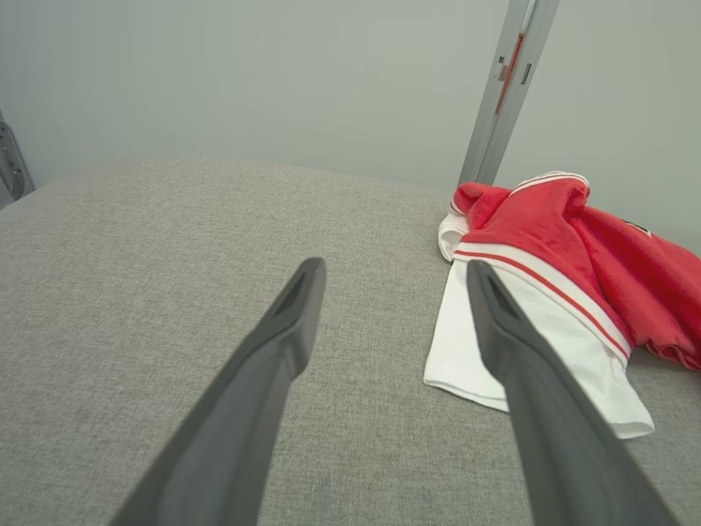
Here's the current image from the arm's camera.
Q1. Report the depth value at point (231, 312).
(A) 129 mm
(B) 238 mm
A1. (B) 238 mm

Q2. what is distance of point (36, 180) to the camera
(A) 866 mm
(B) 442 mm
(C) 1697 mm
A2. (A) 866 mm

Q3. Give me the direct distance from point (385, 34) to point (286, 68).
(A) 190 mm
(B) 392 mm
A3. (A) 190 mm

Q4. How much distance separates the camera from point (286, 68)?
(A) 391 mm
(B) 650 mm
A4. (B) 650 mm

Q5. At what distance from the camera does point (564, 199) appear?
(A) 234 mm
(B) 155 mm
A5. (A) 234 mm

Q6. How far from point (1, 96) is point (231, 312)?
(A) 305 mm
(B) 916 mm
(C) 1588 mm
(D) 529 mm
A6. (B) 916 mm

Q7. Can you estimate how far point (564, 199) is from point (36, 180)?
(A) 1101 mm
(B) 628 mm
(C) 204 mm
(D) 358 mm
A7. (A) 1101 mm

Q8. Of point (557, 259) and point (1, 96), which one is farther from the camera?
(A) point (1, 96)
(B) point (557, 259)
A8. (A) point (1, 96)

